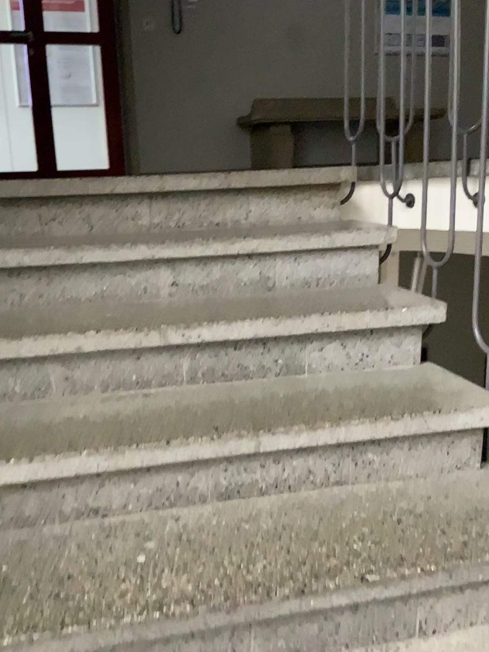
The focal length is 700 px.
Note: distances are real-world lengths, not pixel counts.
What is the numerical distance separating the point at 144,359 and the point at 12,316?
39cm

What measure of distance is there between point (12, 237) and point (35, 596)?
112 centimetres

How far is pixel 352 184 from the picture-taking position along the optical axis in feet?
7.31

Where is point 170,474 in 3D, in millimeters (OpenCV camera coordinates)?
(-146, 293, 1372)

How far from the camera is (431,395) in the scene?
1.58m

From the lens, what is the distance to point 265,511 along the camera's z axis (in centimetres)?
142

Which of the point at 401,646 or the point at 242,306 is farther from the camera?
the point at 242,306

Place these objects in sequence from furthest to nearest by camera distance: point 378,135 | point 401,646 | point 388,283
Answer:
point 378,135, point 388,283, point 401,646

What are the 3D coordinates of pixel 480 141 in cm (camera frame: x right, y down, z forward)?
(51, -40, 157)

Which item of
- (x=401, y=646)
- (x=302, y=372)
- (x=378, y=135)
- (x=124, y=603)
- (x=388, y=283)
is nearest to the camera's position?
(x=124, y=603)

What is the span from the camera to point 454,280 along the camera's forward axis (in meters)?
1.71

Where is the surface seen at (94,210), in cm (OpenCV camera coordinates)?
(-45, -35, 213)

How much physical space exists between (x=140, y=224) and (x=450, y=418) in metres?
1.10

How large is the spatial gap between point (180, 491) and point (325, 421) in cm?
33

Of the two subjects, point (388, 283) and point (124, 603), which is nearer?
point (124, 603)

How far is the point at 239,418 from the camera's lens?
149 cm

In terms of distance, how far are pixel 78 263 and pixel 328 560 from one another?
103cm

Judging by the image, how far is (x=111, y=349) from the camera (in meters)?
1.59

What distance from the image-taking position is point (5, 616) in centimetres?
108

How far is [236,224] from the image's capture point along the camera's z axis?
2.19 meters

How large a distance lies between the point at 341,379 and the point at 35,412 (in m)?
0.72

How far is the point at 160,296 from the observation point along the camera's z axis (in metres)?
1.84

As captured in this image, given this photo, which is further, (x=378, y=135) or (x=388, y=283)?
(x=378, y=135)
